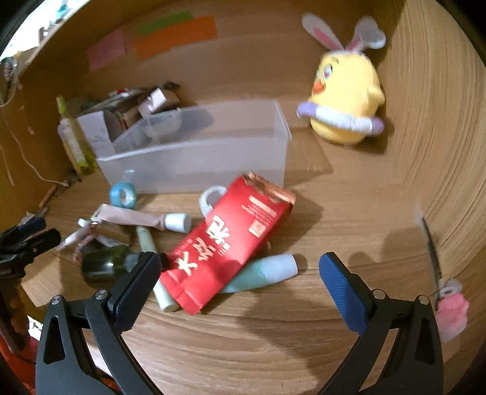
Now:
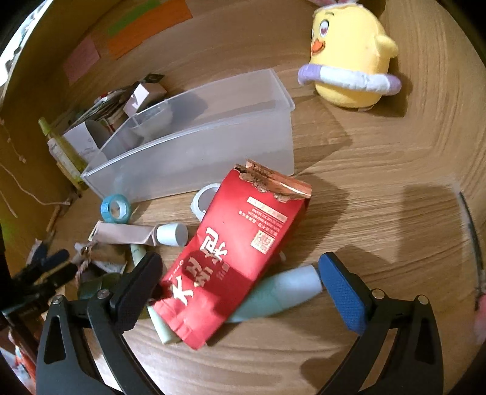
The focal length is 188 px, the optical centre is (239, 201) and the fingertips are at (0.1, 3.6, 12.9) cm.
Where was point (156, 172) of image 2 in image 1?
[164, 171]
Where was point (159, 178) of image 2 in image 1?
[166, 177]
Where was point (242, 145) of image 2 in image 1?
[244, 162]
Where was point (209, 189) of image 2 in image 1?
[215, 190]
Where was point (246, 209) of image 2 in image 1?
[247, 204]
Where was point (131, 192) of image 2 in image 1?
[138, 184]
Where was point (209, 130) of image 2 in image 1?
[216, 145]
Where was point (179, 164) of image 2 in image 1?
[186, 168]
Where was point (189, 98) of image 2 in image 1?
[200, 112]
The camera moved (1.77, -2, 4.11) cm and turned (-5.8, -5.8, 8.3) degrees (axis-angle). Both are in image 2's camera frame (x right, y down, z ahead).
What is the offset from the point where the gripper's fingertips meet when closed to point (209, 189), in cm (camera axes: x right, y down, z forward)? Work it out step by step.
Match in image 1: (215, 190)
Lens distortion: small
Without the rotation = (215, 190) rotated by (5.8, 5.8, -8.3) degrees = (231, 173)
Shift in x = 231 - 209 = 22 px
Pixels from centre = 231 - 239 = -8 px
Depth = (focal length * move right - pixels from centre * move ahead) / shift = (188 * 1.77 - (-8) * 4.11) / 22 = (332.76 - (-32.88)) / 22 = 365.64 / 22 = 16.6 cm
Right of the camera = (x - centre x) * depth / focal length = (209 - 239) * 16.6 / 188 = -2.6 cm
Down from the camera = (y - centre y) * depth / focal length = (189 - 201) * 16.6 / 188 = -1.1 cm
From the fingertips = (right, down, depth) - fingertips = (-2.6, -1.1, 16.6) - (0.1, 3.6, 12.9) = (-2.7, -4.7, 3.7) cm
Between the fingers? no
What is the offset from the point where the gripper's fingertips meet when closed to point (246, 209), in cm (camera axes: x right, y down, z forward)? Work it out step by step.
Match in image 1: (247, 204)
Lens distortion: small
Without the rotation = (247, 204) rotated by (5.8, 5.8, -8.3) degrees = (265, 182)
Shift in y = 182 - 209 = -27 px
Pixels from centre = 182 - 201 = -19 px
Depth = (focal length * move down - pixels from centre * move ahead) / shift = (188 * (-2) - (-19) * 4.11) / (-27) = (-376 - (-78.09)) / (-27) = -297.91 / (-27) = 11.0 cm
Right of the camera = (x - centre x) * depth / focal length = (246 - 239) * 11.0 / 188 = 0.4 cm
Down from the camera = (y - centre y) * depth / focal length = (209 - 201) * 11.0 / 188 = 0.5 cm
From the fingertips = (right, down, depth) - fingertips = (0.4, 0.5, 11.0) - (0.1, 3.6, 12.9) = (0.3, -3.1, -1.9) cm
Between the fingers? no
